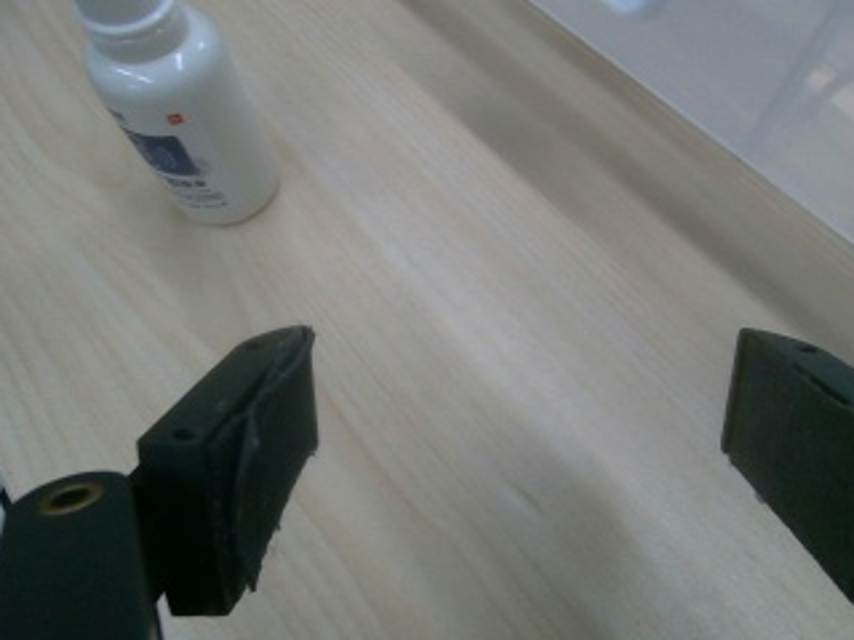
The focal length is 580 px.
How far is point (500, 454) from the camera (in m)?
0.145
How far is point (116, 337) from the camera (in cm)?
15.7
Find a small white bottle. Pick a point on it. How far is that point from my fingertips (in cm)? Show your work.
Where the fingertips would meet: pixel (511, 353), depth: about 11.2 cm
Small white bottle: pixel (158, 60), depth: about 12.4 cm
Ahead = object depth - fingertip depth = 12.4 - 11.2 = 1.2 cm
Right of the fingertips: about -7.5 cm
Down from the fingertips: about -6.3 cm
Total distance = sqrt(ahead^2 + right^2 + down^2) = sqrt(1.2^2 + (-7.5)^2 + (-6.3)^2) = 9.9 cm
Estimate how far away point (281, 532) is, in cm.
13.7
